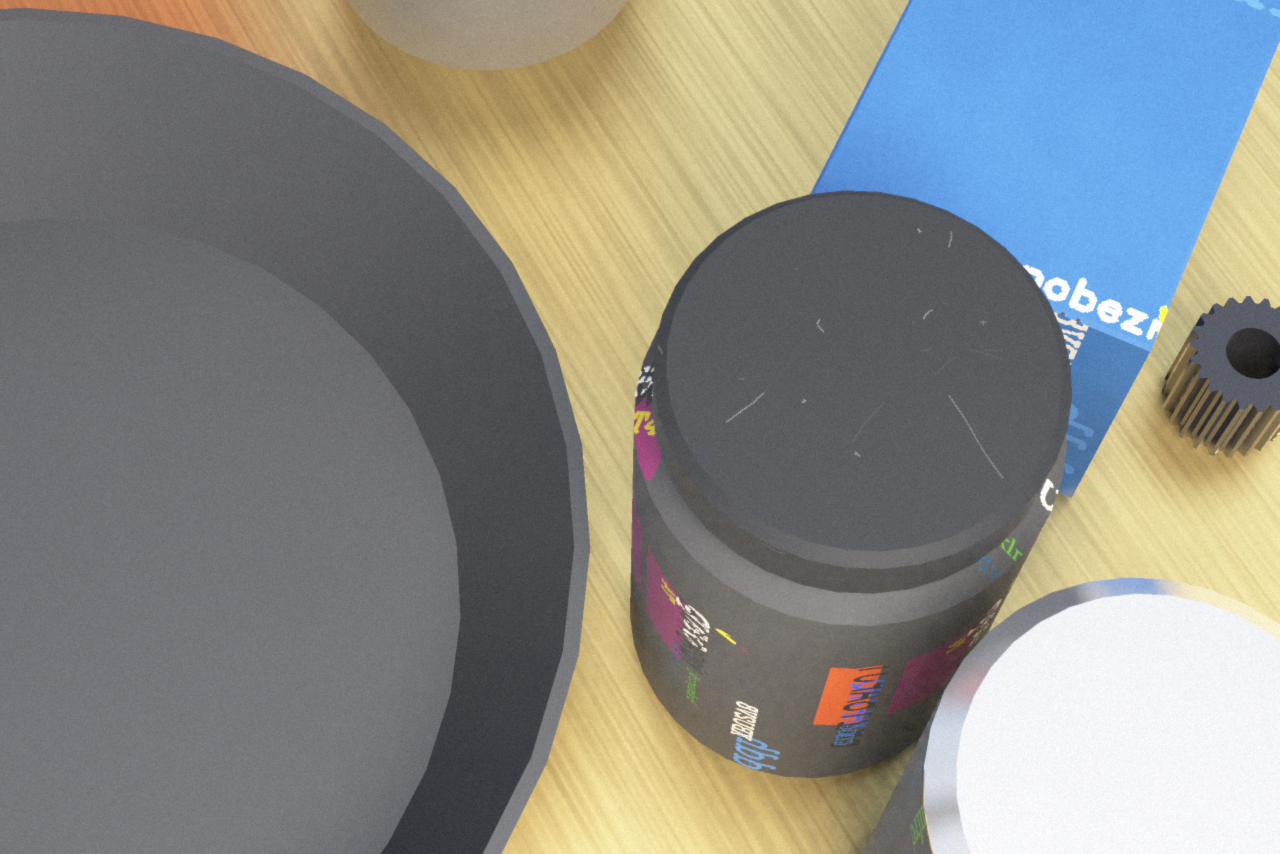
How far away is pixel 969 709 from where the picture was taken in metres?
0.29

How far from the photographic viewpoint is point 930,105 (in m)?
0.39

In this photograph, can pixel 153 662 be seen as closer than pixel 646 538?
No

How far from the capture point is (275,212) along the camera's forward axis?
442 mm

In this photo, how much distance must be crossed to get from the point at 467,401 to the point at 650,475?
0.10m

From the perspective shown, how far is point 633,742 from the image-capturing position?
0.41 meters

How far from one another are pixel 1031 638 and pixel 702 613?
6.5 cm

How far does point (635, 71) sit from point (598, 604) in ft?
0.43

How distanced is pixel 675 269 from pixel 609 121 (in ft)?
0.14

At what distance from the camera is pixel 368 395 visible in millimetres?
439

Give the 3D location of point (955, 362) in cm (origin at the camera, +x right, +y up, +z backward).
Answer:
(4.8, 1.0, -31.5)

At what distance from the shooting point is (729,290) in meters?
0.32

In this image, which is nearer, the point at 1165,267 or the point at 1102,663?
the point at 1102,663

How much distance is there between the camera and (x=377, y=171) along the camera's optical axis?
42.1 cm

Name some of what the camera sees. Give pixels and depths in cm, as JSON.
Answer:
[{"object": "jar", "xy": [837, 475], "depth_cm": 30.7}]

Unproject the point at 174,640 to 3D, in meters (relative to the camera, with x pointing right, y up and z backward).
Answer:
(-0.095, -0.043, -0.416)

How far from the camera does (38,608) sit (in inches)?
16.48

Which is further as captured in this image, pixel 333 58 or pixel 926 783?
pixel 333 58
